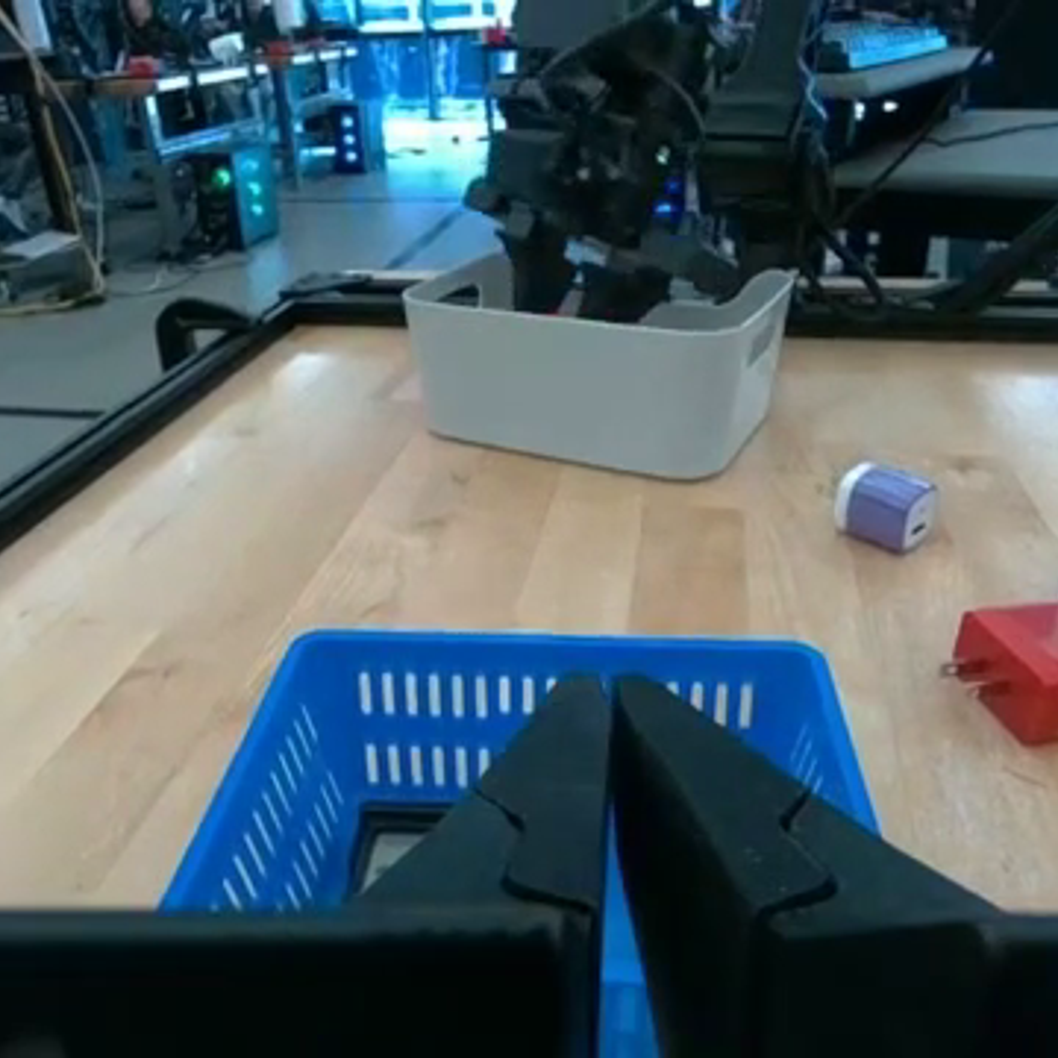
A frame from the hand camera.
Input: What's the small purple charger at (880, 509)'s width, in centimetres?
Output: For the small purple charger at (880, 509), the width is 4.3 centimetres.
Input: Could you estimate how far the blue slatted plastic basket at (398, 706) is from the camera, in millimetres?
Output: Along the camera's viewing axis, the blue slatted plastic basket at (398, 706) is 286 millimetres out.
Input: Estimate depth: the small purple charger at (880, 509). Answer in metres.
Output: The small purple charger at (880, 509) sits 0.424 metres from the camera.
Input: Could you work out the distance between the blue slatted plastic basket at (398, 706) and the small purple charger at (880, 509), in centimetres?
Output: A straight line from the blue slatted plastic basket at (398, 706) to the small purple charger at (880, 509) would be 25.0 centimetres long.
